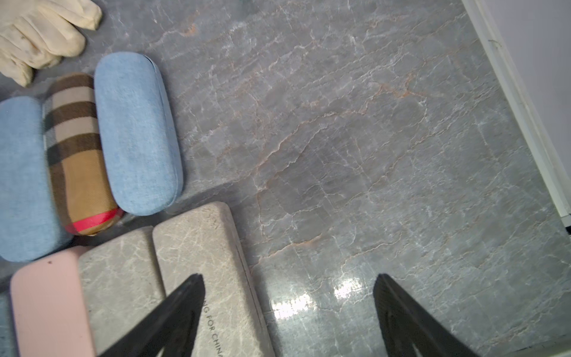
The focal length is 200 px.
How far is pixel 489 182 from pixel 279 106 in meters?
0.231

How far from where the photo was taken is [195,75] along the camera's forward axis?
23.7 centimetres

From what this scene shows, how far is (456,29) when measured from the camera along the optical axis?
228mm

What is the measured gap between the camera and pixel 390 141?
0.214m

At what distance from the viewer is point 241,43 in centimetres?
23.9

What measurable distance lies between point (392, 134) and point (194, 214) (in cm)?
21.4

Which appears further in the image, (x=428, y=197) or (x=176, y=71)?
(x=176, y=71)

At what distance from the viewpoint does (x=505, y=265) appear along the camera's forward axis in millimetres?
193

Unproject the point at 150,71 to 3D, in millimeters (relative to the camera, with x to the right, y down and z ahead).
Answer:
(-148, -104, 217)

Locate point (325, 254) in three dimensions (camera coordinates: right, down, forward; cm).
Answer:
(4.0, 7.6, 20.2)

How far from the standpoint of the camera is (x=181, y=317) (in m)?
0.079

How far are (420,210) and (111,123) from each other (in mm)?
322

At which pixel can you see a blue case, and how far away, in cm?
(137, 132), 20.2 cm

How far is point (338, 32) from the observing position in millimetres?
234

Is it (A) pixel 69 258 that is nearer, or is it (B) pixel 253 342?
(B) pixel 253 342

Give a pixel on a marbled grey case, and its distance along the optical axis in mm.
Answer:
(210, 262), 176 mm

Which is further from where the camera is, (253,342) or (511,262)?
(511,262)

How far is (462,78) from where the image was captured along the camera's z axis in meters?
0.220

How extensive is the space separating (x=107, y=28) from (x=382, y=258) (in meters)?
0.411
